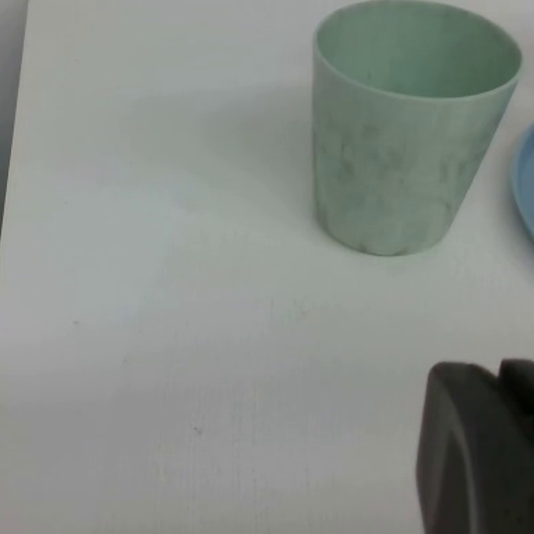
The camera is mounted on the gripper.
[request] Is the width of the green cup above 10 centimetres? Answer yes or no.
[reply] No.
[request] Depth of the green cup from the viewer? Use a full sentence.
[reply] Judging by eye, the green cup is 31.0 centimetres from the camera.
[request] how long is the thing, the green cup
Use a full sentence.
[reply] Based on the photo, the length of the green cup is estimated at 11.0 centimetres.
